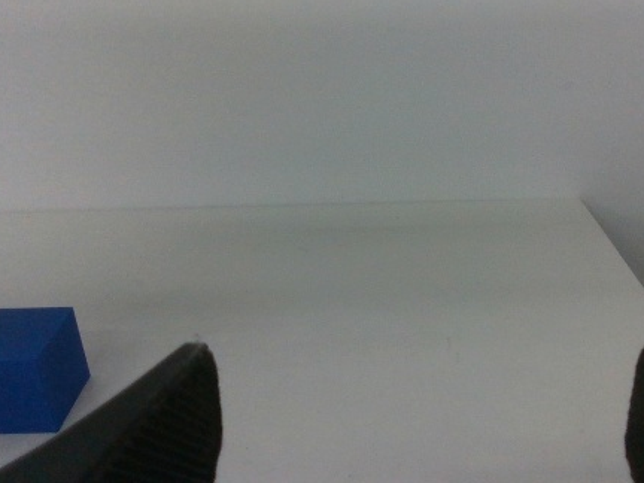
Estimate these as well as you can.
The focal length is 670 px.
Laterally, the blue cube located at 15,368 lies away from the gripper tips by 20.0 centimeters to the left.
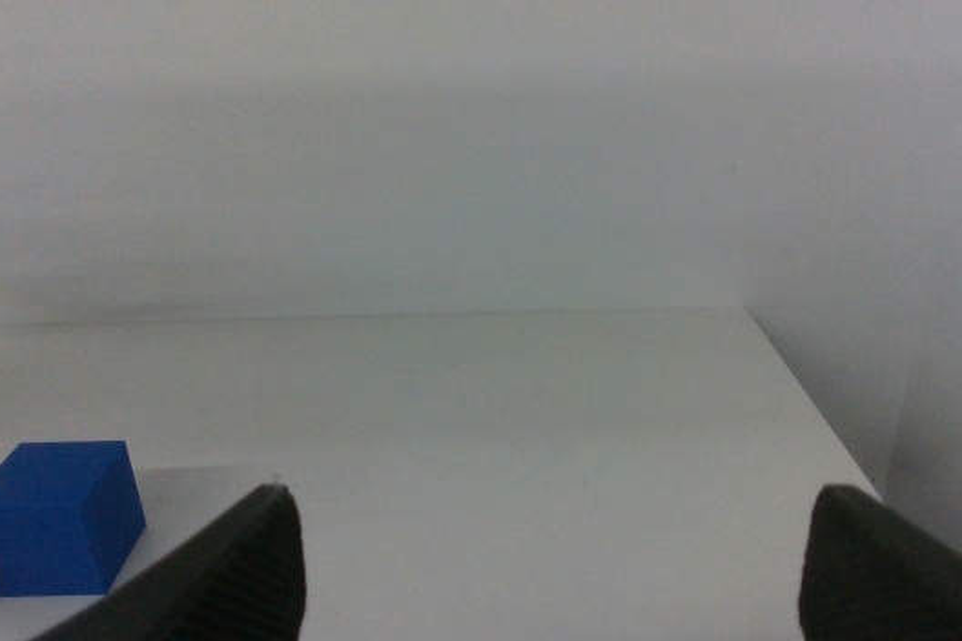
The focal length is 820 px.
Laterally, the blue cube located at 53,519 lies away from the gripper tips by 20.0 centimeters to the left.
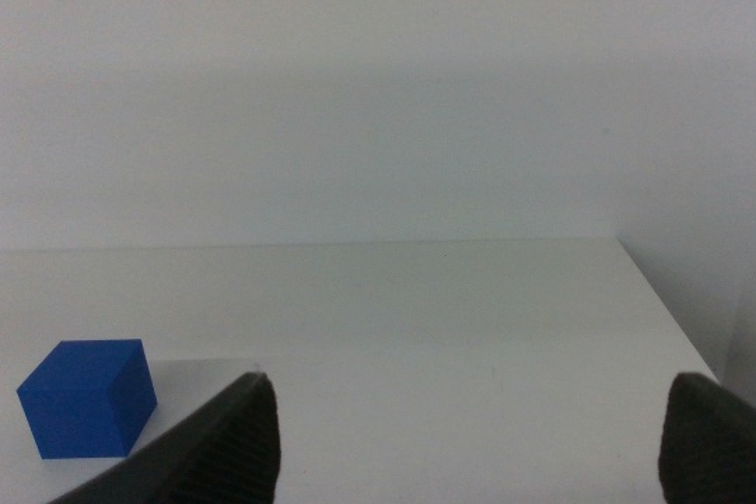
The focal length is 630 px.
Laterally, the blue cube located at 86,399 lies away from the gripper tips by 20.0 centimeters to the left.
